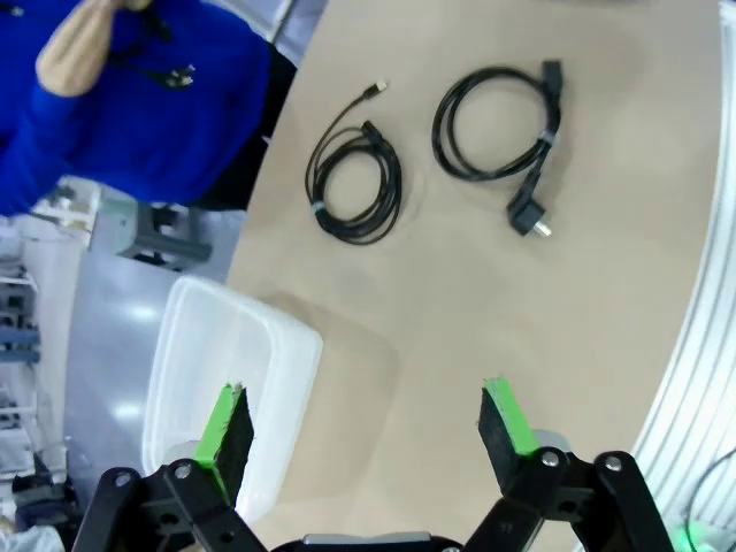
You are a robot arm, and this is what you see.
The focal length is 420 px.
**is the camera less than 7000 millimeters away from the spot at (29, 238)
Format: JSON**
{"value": true}

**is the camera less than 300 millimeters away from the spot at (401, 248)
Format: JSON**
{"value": false}

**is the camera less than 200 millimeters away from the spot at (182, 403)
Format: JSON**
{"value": false}

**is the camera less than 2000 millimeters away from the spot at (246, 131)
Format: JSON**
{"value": true}

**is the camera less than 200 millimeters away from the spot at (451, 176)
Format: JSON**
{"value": false}

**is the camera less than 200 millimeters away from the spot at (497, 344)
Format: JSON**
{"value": false}

